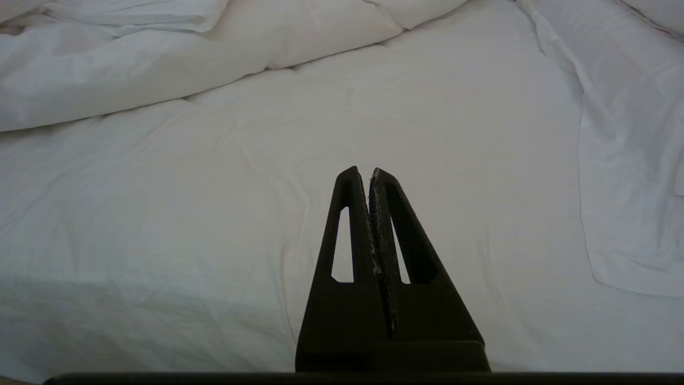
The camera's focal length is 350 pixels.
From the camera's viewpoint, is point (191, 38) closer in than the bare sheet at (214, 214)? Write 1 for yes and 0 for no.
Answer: 0
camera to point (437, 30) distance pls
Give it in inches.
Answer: Approximately 28.5 inches
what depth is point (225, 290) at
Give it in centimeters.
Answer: Approximately 32.0 centimeters
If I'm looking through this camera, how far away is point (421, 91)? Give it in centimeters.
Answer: Approximately 54.7 centimeters
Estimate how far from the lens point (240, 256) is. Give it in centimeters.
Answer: Approximately 33.3 centimeters
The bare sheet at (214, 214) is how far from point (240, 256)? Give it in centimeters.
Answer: Approximately 6.2 centimeters
